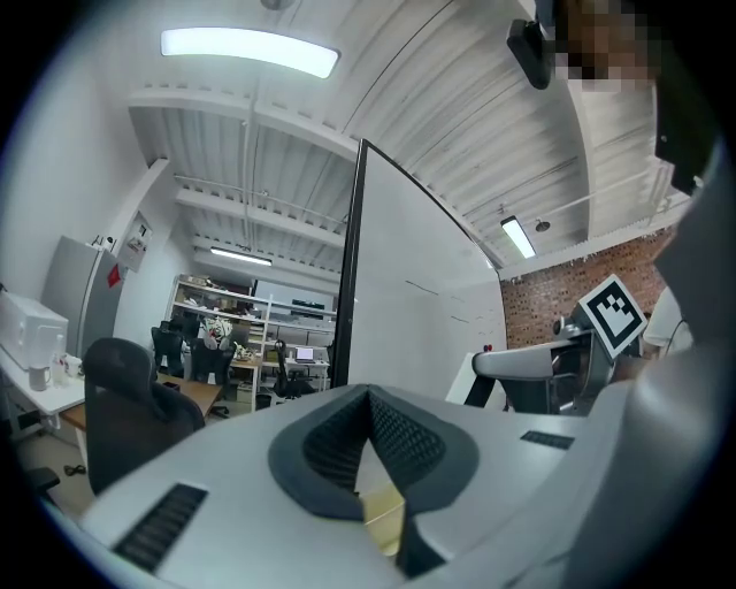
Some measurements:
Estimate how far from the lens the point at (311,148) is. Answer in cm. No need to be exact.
around 150 cm
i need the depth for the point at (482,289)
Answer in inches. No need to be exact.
around 29 in
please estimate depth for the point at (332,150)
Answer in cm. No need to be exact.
around 132 cm
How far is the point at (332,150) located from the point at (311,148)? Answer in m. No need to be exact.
around 0.41 m
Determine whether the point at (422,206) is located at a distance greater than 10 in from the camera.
yes
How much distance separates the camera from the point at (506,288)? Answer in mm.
around 3169 mm
